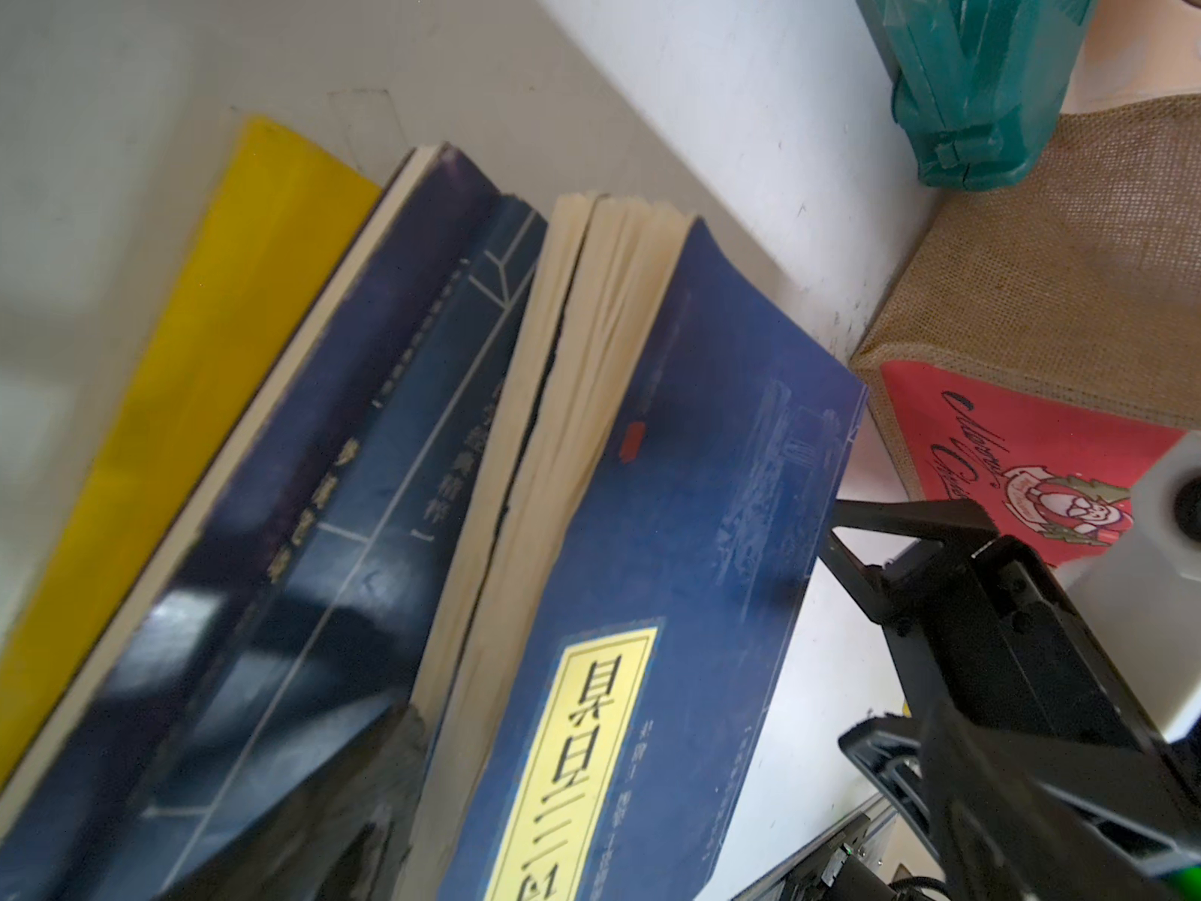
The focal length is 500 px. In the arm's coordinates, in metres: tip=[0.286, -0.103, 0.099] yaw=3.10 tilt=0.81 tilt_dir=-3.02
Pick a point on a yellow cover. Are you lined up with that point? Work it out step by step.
Yellow cover: pixel (292, 204)
Spot straight below the gripper: (597, 668)
Offset right in the image ≈ -0.028 m
Offset up in the image ≈ 0.088 m
Image right, in the arm's axes = (cos(yaw), sin(yaw)) = (cos(3.10), sin(3.10)) = (-0.999, 0.042)
Image up, in the arm's axes = (-sin(yaw), cos(yaw)) = (-0.042, -0.999)
Move = offset right × image right + offset up × image up = -0.028 × (-0.999, 0.042) + 0.088 × (-0.042, -0.999) = (0.024, -0.089) m
Target = tip + move = (0.286, -0.103) + (0.024, -0.089) = (0.310, -0.192) m
Length of the move = √(0.024² + (-0.089)²) = 0.092 m
Lined up (within 0.02 m)? 0.092 ≥ 0.02, so no
